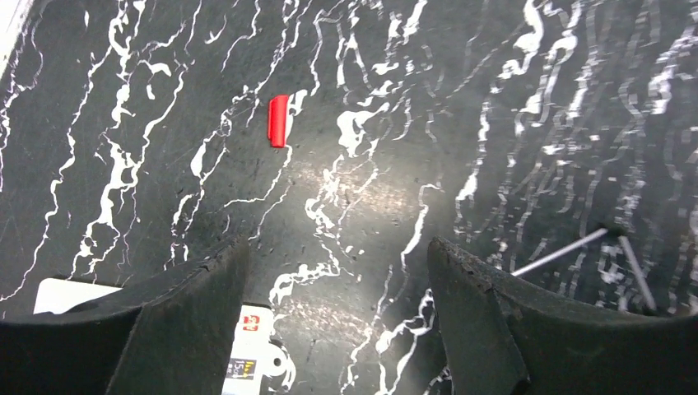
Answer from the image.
| the red marker cap located at [280, 102] L/R of the gripper | left |
| forward distance from the fingertips along the gripper's pointing direction to the red marker cap located at [280, 102] | 166mm |
